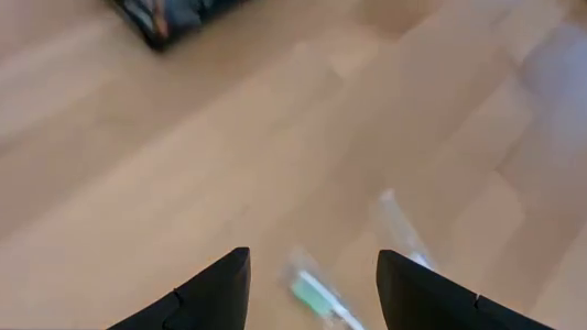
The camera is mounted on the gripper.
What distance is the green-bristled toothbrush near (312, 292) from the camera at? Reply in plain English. 23.4 centimetres or so.
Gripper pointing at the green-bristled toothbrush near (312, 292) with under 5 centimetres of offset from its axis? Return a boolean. False
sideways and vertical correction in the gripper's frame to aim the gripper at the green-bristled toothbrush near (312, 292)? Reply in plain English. You'd move 1.1 centimetres to the right and 8.1 centimetres down.
